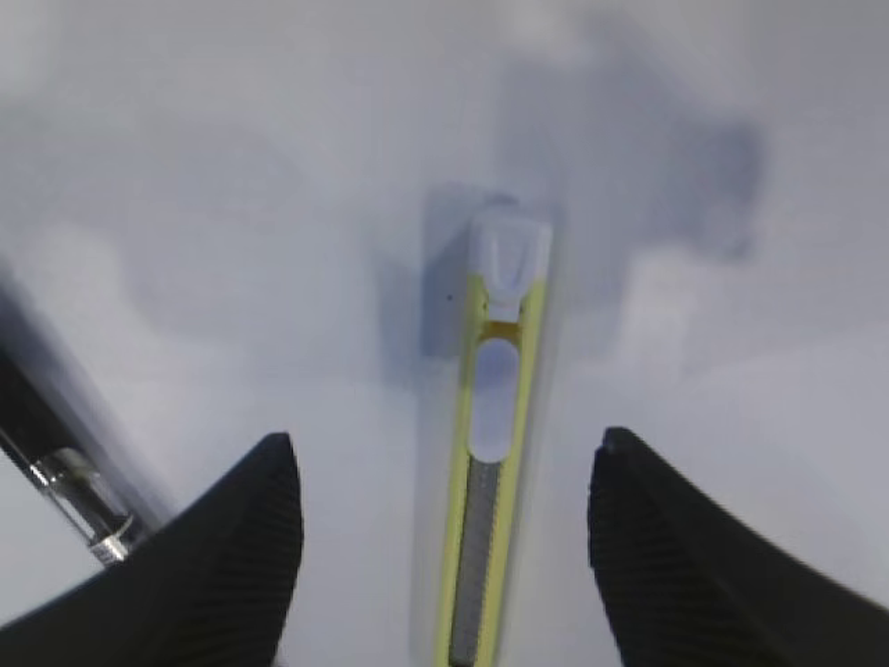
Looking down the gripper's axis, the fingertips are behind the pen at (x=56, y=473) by 2.6 centimetres.
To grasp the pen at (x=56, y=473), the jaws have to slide left.
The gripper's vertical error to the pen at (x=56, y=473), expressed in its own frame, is 2.3 centimetres down.
